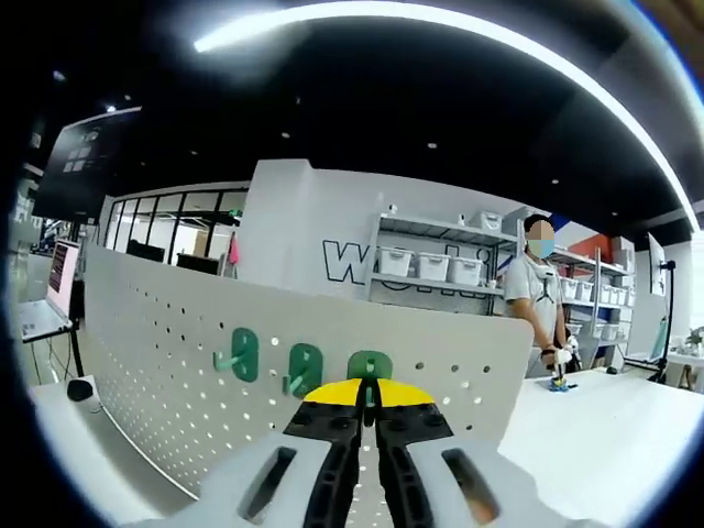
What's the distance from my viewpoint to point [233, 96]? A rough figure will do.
In this image, the depth of point [233, 96] is roughly 1.6 m.
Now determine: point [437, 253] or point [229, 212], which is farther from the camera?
Given point [437, 253] and point [229, 212], the farther one from the lens is point [229, 212].
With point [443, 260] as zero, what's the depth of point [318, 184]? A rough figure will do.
The extra depth of point [318, 184] over point [443, 260] is 0.6 m.
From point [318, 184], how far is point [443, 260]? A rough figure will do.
Measured point to point, point [318, 184] and point [443, 260] are 1.7 m apart.
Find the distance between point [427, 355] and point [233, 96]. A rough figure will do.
From point [427, 355] to point [233, 96] it is 2.7 m.
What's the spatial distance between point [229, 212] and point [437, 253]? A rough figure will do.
Between point [229, 212] and point [437, 253], the distance is 3.2 m.
